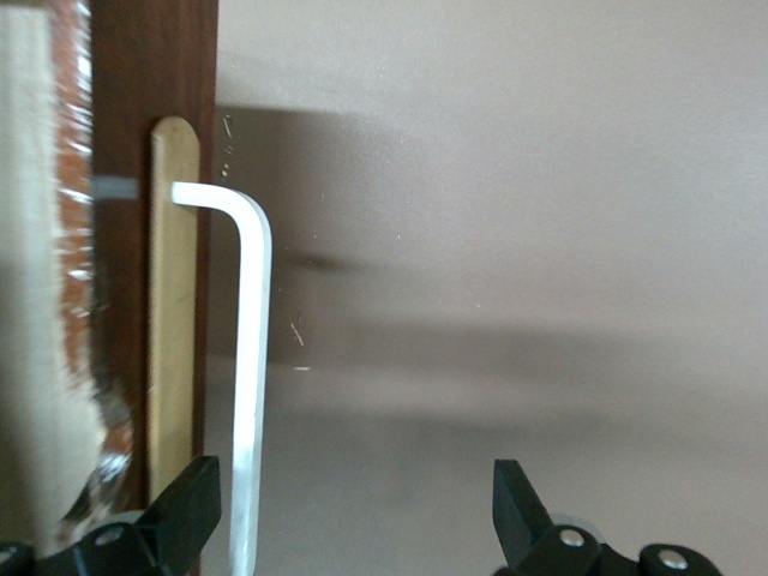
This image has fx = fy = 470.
In the tool frame, the white U-shaped handle is offset from the fingertips by 3cm left, 9cm up and 2cm back.
